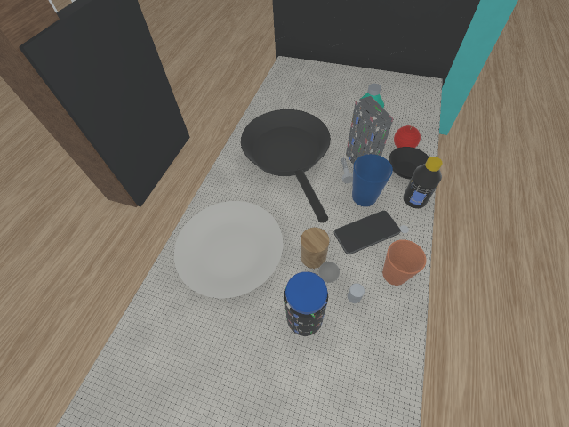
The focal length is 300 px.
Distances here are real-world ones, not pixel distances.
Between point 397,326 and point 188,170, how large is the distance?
1829mm

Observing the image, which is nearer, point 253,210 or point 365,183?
point 365,183

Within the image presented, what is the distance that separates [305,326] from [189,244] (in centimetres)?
32.4

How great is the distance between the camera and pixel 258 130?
0.875 m

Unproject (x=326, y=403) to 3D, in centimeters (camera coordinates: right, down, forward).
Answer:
(7.1, 32.1, 51.5)

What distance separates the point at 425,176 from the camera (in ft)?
2.133

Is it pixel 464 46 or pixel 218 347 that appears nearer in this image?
pixel 218 347

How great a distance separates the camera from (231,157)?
2.766ft

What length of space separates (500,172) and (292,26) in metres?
1.728

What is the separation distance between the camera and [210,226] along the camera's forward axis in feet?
2.336

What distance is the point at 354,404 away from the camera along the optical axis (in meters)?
0.513

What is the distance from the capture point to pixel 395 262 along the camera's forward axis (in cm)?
64.3

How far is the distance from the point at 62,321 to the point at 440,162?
1839mm

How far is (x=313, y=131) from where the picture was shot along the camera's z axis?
2.858 ft

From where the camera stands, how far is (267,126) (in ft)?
2.913

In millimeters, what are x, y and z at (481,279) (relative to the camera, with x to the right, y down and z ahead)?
(1029, 346, 1593)

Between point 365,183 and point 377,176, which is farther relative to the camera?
point 377,176
